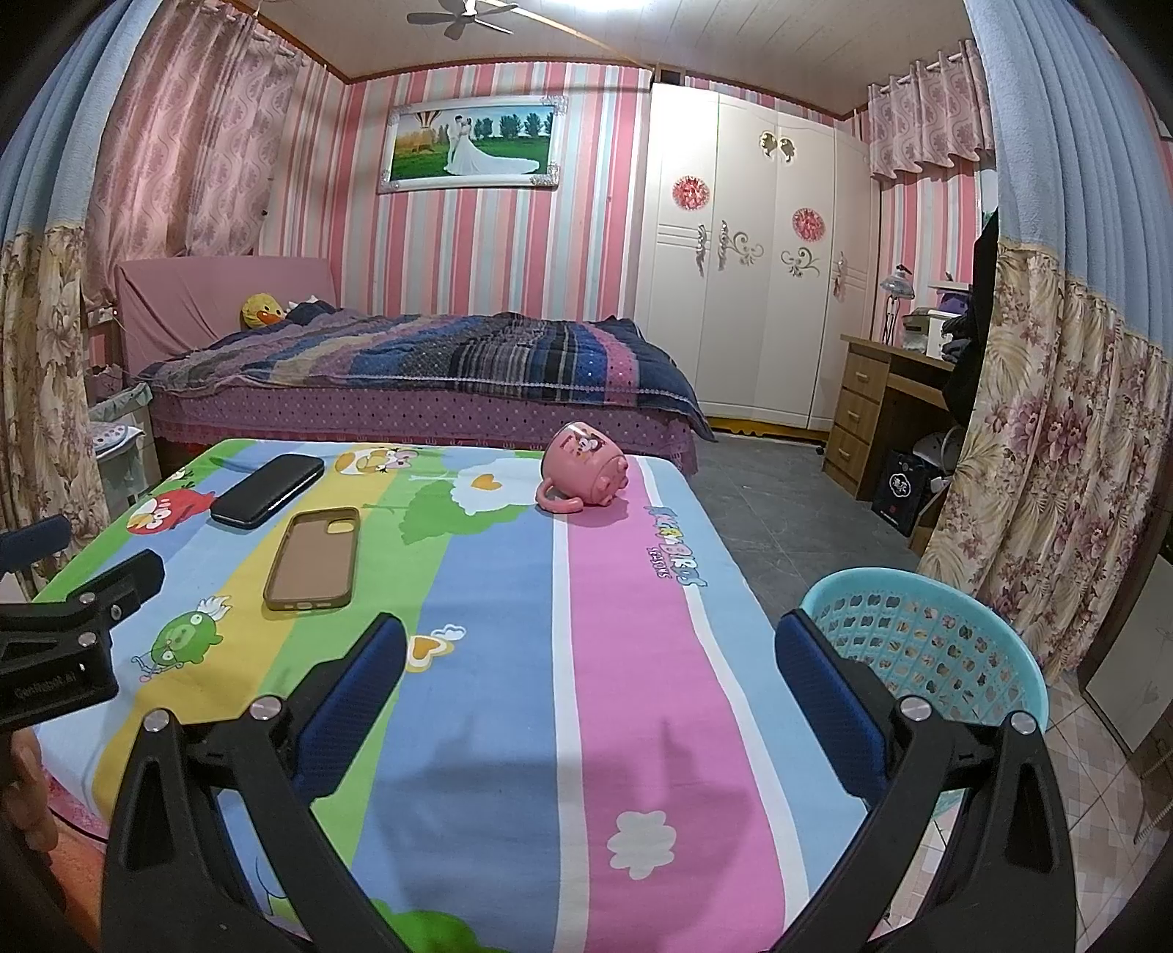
Horizontal position check: is the teal plastic basket seen at [930, 640] right or left of the pink mug in the image?
right
In the photo, compared with the teal plastic basket seen at [930, 640], is the pink mug down or up?
up
Is the pink mug too big across to fit between gripper fingers set to 50 millimetres? Yes or no?
yes
